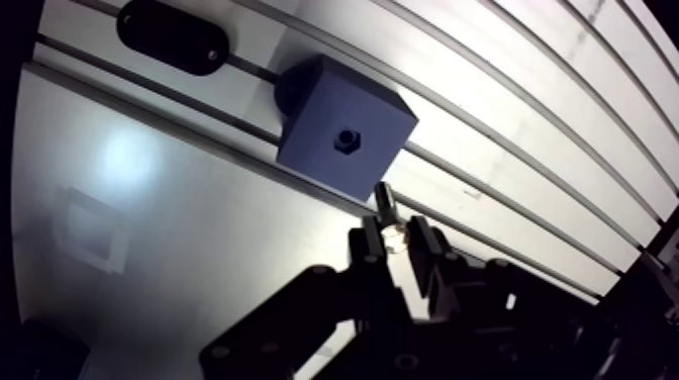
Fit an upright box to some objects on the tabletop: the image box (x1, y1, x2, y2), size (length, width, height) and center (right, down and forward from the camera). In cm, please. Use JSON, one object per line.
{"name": "blue block", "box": [275, 56, 418, 200], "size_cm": [9.1, 7.8, 6.5], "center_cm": [-0.5, -5.6, 29.0]}

